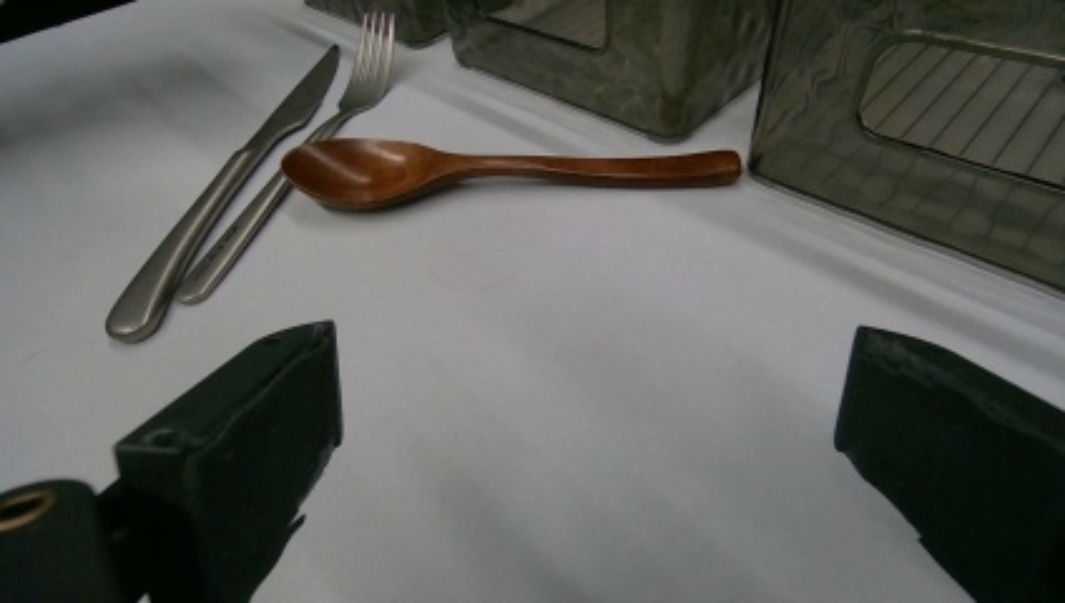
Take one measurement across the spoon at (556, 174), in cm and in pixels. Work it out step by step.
Real size ~ 17.6 cm
Opposite edges: (287, 174), (739, 174)
Size in pixels = 739 - 287 = 452 px
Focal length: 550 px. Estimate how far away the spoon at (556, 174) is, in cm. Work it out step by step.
Distance from the camera = focal length * real size / size in pixels = 550 * 17.6 / 452 = 21.4 cm
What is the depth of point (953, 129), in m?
0.155
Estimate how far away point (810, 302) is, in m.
0.166
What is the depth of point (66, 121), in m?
0.318
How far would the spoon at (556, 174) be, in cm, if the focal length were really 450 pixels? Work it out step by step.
Distance from the camera = focal length * real size / size in pixels = 450 * 17.6 / 452 = 17.5 cm
